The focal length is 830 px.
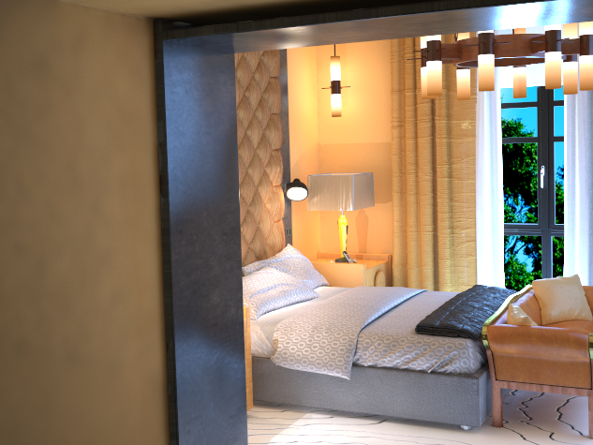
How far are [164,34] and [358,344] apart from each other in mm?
2460

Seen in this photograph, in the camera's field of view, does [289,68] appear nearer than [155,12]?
No

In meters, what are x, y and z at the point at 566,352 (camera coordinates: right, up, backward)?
(1.49, -0.72, -4.61)

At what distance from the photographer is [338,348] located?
16.6 ft

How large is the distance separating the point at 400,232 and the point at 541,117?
1.54 m

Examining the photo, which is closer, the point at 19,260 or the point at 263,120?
the point at 19,260

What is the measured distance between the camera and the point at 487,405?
4.91 m

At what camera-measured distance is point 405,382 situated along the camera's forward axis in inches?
193

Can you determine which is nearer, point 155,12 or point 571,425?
point 155,12

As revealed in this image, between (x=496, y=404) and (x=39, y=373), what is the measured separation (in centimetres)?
294

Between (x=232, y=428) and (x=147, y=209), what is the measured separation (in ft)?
3.90

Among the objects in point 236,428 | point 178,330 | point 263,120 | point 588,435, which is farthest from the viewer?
point 263,120

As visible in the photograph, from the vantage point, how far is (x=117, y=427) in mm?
3159

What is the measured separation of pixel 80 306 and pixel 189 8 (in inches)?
46.4

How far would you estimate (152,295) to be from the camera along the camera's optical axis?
335cm

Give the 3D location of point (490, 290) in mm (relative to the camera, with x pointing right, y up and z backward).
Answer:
(1392, -490, -5985)

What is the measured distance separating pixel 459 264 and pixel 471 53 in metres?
2.63

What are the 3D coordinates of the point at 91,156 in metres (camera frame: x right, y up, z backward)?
(-0.74, 0.24, -3.00)

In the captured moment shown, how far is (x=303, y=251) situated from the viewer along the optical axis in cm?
746

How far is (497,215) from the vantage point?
22.8 feet

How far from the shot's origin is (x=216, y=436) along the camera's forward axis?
3.74m

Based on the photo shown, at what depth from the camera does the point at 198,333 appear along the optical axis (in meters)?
3.59

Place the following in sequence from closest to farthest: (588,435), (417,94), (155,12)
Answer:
(155,12) < (588,435) < (417,94)
